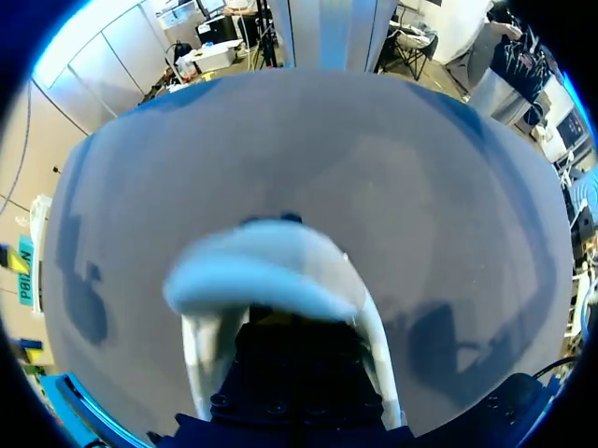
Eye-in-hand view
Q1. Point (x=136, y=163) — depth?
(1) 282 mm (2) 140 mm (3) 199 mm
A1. 3

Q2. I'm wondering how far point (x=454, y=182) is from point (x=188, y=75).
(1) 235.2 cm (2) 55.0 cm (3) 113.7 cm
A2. 1

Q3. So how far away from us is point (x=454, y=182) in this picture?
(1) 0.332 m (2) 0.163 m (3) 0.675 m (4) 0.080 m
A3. 2

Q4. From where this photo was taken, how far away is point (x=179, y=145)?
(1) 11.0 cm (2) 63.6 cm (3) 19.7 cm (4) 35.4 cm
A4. 3

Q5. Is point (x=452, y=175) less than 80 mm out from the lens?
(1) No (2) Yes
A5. 1

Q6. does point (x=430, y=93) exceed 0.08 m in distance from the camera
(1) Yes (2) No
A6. 1

